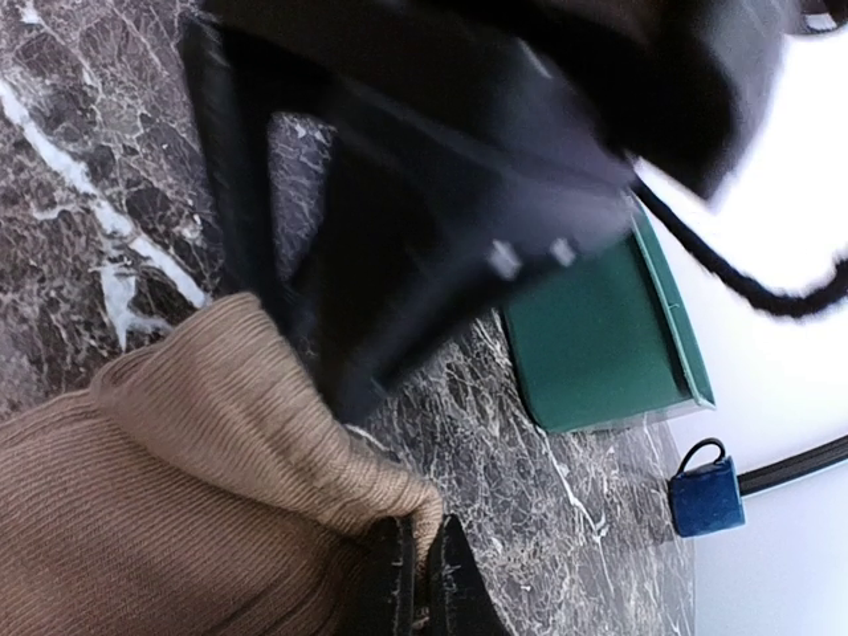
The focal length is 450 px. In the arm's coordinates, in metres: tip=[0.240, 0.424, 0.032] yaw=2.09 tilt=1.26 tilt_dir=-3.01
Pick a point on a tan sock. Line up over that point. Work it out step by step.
Tan sock: pixel (174, 478)
Spot straight below the gripper: (335, 553)
Error right in the image ~ -0.051 m
Error up in the image ~ 0.005 m
Image right, in the arm's axes = (cos(yaw), sin(yaw)) = (cos(2.09), sin(2.09)) = (-0.496, 0.868)
Image up, in the arm's axes = (-sin(yaw), cos(yaw)) = (-0.868, -0.496)
Move = error right * image right + error up * image up = -0.051 * (-0.496, 0.868) + 0.005 * (-0.868, -0.496) = (0.021, -0.047) m
New position = tip + move = (0.240, 0.424) + (0.021, -0.047) = (0.261, 0.377) m
Distance to move = sqrt(0.021**2 + (-0.047)**2) = 0.051 m
Lined up before moving (within 0.02 m)? 0.051 >= 0.02, so no
